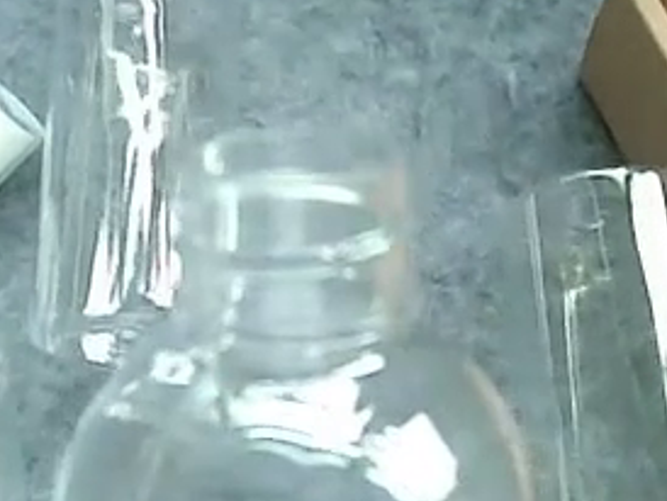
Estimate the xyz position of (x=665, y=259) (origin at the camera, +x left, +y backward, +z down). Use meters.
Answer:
(-0.066, -0.221, 0.002)

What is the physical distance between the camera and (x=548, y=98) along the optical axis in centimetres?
28.0

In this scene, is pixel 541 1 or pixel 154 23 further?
pixel 541 1

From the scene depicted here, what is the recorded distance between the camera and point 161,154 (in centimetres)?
23.7

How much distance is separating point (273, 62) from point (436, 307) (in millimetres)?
76

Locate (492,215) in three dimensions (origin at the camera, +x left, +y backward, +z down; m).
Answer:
(-0.038, -0.266, -0.008)

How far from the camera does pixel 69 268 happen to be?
23.2cm

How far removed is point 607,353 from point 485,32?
0.103m

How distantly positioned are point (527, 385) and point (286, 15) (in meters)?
0.113

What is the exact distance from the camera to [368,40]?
285mm

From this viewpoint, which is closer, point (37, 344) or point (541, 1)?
point (37, 344)

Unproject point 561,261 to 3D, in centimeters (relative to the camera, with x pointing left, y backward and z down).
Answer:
(-4.7, -22.8, 0.2)

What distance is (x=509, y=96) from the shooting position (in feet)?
0.918

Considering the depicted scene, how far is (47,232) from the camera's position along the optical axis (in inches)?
9.49

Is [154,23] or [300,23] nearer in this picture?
[154,23]

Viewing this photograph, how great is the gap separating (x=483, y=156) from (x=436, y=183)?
1.4cm

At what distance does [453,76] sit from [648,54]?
2.06 inches

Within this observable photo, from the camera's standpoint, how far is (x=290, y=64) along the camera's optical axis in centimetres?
28.1

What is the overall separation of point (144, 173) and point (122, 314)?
3.1cm

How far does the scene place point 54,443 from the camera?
238 mm

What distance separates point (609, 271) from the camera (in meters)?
0.221
